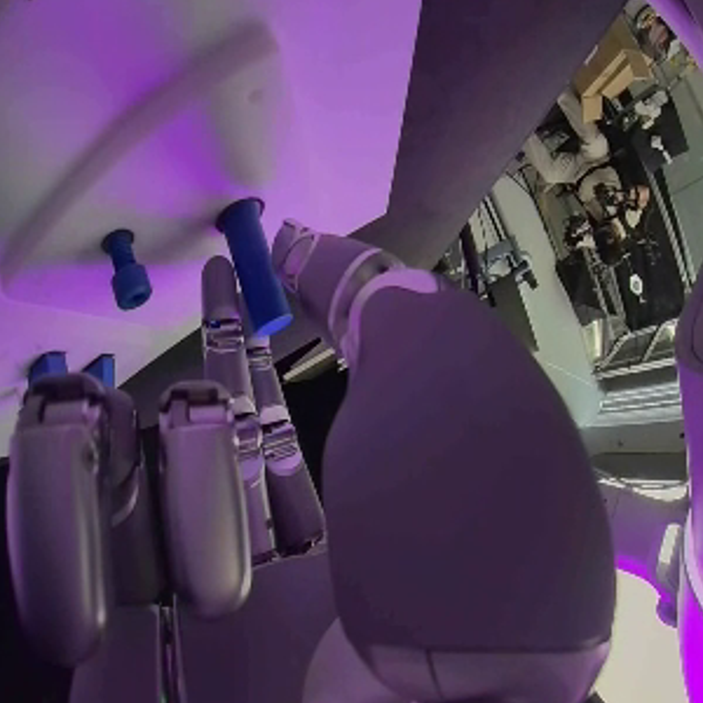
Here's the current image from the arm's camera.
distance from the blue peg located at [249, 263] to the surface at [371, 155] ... 0.081 meters
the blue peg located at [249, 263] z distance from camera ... 0.118 meters
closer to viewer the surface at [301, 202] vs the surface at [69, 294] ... the surface at [69, 294]
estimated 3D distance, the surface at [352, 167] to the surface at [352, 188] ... 0.020 meters
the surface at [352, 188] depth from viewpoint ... 0.172 meters
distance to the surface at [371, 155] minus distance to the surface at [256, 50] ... 0.084 meters
